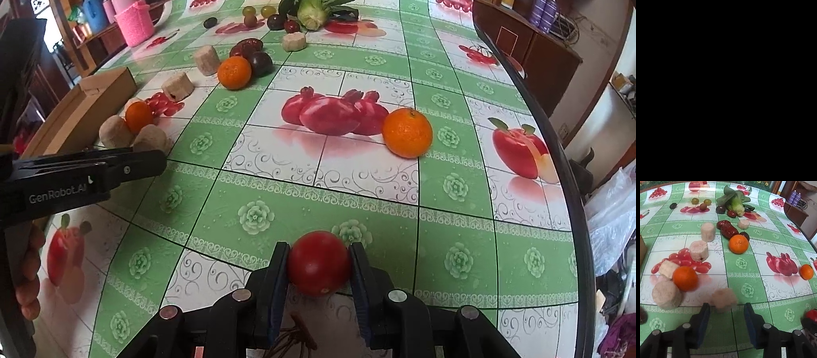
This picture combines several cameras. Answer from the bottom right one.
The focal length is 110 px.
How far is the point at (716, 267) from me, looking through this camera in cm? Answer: About 15.9cm
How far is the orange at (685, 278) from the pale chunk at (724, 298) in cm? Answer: About 5.0cm
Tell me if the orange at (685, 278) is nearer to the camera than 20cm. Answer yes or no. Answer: Yes
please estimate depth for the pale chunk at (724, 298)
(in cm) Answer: About 11.7cm
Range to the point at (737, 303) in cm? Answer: About 13.3cm
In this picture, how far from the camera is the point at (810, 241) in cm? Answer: About 32.1cm
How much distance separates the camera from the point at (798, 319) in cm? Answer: About 13.5cm
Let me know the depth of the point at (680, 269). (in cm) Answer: About 11.3cm
